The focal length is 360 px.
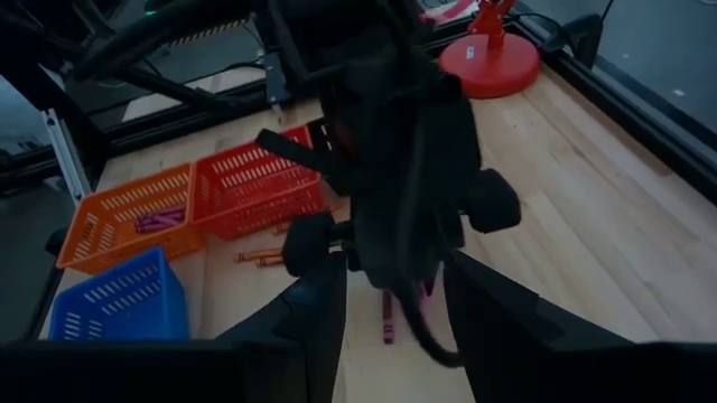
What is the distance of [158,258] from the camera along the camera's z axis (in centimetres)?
37.9

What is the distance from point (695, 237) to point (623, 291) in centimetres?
9.3

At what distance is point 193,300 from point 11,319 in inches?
9.35

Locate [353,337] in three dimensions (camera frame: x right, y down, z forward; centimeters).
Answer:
(-0.8, 12.5, 33.5)

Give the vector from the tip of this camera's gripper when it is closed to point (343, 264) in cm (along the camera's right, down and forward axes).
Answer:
(-1.5, -0.2, -1.5)

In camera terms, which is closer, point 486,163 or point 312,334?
point 312,334

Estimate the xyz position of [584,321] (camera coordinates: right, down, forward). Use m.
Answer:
(0.040, 0.021, 0.064)

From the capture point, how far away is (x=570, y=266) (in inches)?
13.29

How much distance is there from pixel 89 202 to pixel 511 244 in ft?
1.670

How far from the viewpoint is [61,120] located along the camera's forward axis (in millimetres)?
534

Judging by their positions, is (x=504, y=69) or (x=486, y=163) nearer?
(x=486, y=163)

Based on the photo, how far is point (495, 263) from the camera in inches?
13.97

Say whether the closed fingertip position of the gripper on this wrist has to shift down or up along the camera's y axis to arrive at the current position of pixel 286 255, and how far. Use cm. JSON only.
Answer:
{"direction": "down", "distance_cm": 2.4}

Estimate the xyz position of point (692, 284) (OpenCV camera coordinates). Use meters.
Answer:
(0.282, 0.070, 0.307)

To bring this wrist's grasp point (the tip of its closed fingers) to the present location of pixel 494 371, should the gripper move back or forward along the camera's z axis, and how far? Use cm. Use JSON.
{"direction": "back", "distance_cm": 3.6}

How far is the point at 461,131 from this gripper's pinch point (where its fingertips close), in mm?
92

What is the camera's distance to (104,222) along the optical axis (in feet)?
1.551

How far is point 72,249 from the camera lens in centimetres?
41.1

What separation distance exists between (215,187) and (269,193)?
2.92 inches

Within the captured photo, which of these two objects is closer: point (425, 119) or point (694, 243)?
point (425, 119)

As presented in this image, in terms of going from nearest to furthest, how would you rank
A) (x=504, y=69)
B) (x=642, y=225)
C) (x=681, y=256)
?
(x=681, y=256) → (x=642, y=225) → (x=504, y=69)

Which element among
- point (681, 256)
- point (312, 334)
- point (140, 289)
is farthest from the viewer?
point (140, 289)

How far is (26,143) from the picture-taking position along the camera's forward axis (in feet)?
5.710

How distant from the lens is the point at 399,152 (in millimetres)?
173

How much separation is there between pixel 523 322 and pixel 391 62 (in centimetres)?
12.9

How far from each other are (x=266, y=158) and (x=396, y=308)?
263mm

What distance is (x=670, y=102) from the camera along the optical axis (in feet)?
5.212
